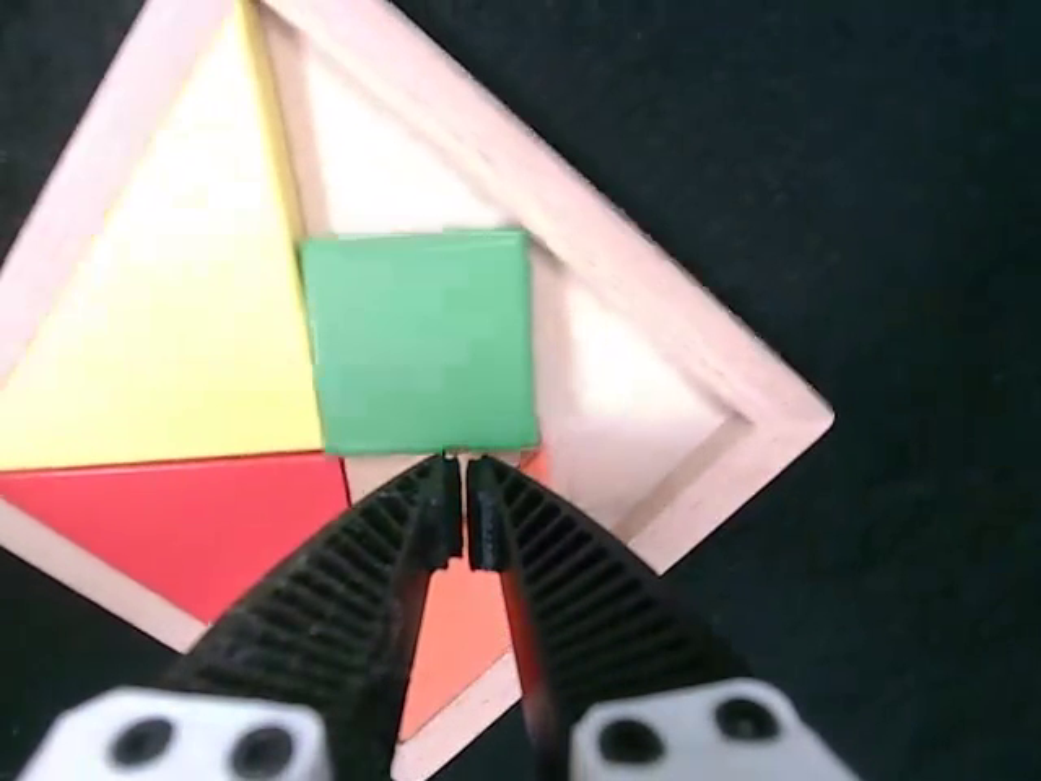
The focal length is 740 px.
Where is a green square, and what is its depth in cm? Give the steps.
Pixel: (420, 340)
Edge pixels: (311, 347), (531, 338)
Size in the image = sqrt((531 - 311)^2 + (347 - 338)^2) = 220 px
Physical size: about 3.8 cm
Distance from the camera = focal length * physical size / size in the image = 740 * 3.8 / 220 = 12.8 cm
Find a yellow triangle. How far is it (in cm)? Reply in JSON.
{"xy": [181, 342], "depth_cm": 12.8}
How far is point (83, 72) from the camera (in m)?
0.115
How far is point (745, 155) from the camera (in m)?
0.118
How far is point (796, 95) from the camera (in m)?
0.115
